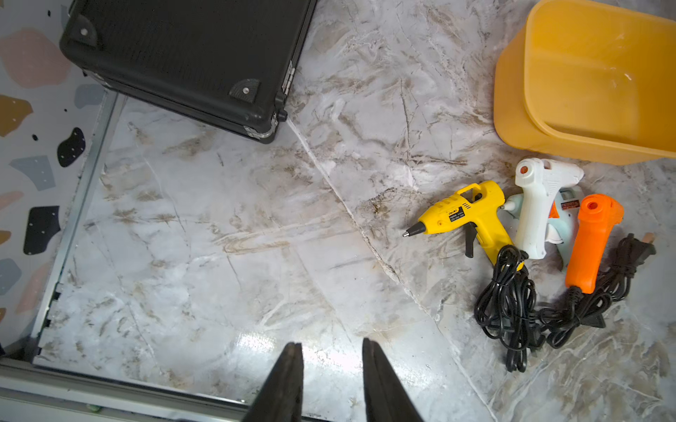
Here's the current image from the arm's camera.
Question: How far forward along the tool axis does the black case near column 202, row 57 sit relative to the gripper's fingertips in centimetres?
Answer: 21.9

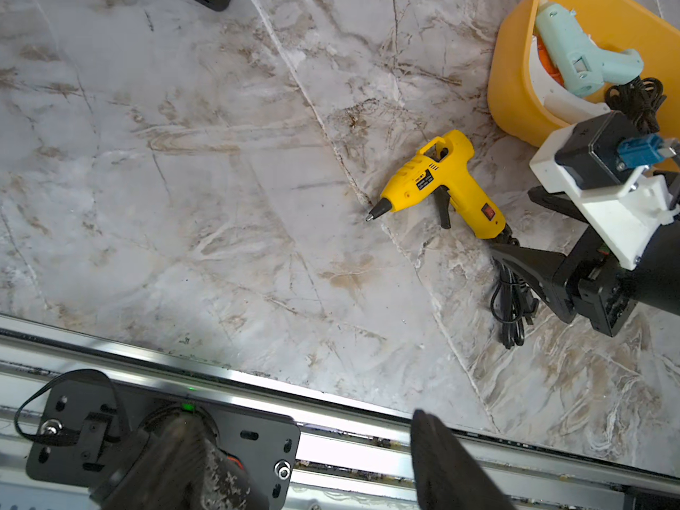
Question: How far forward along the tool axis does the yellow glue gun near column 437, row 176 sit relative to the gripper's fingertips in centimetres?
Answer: 27.1

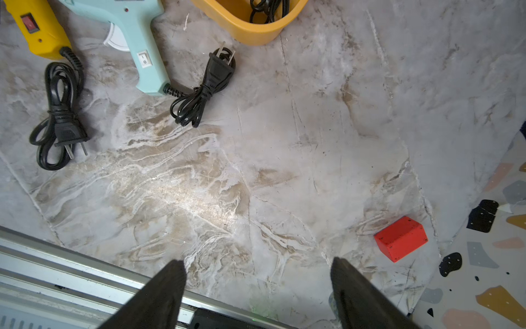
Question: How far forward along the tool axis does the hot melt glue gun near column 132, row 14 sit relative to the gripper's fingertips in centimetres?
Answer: 16.3

